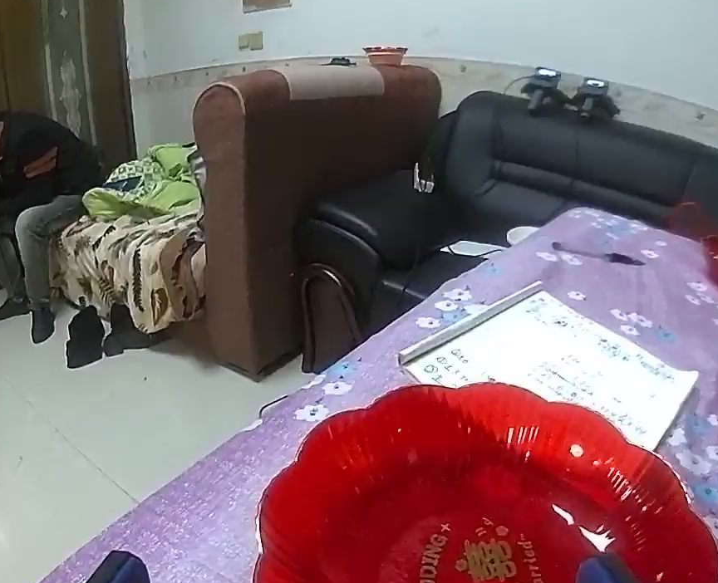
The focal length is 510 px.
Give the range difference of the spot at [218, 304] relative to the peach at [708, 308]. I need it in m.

not in the image

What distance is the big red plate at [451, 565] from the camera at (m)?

0.21

